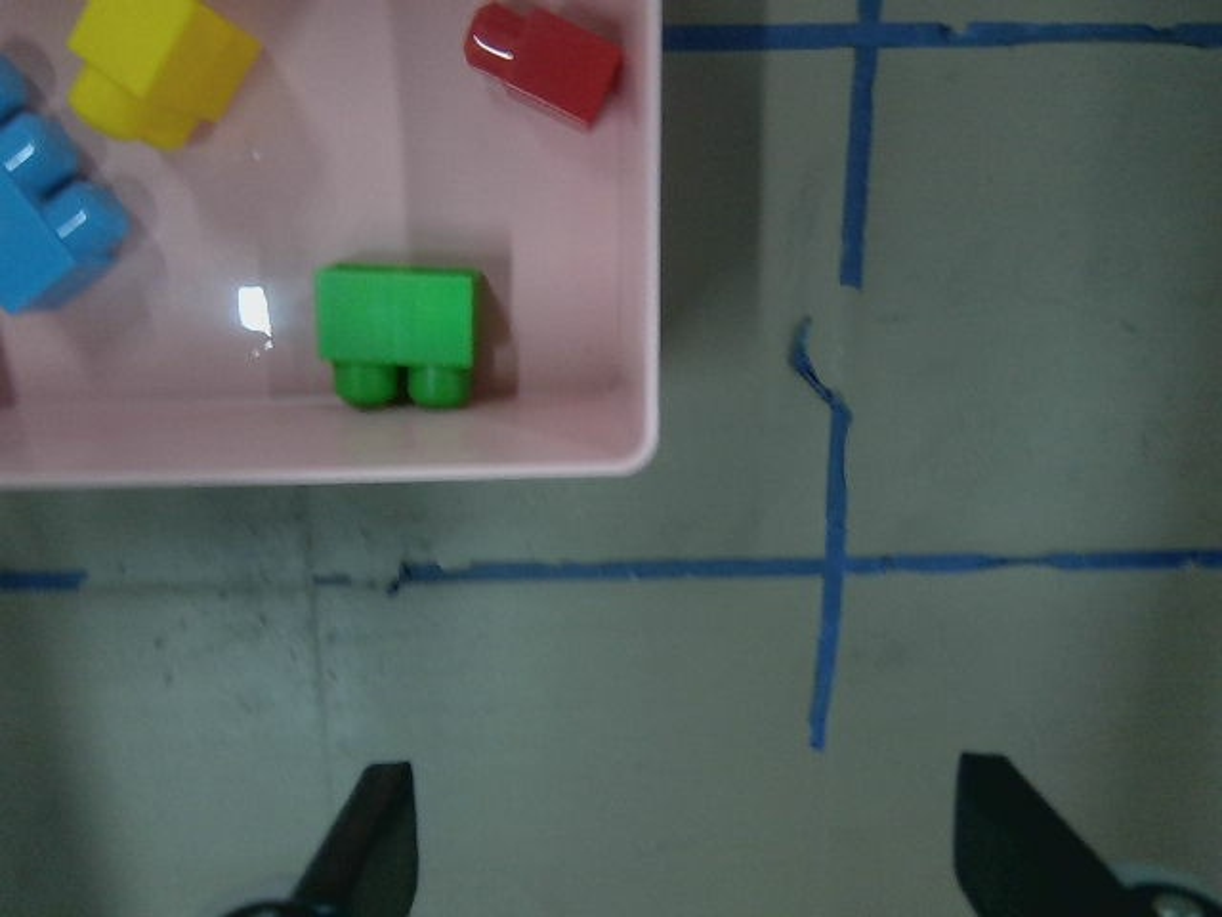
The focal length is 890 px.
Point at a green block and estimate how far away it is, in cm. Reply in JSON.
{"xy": [388, 319], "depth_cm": 36.4}
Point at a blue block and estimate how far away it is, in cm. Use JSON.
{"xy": [65, 228], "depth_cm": 35.0}
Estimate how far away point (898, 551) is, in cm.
43.1
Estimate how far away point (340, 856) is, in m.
0.116
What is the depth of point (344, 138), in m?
0.375
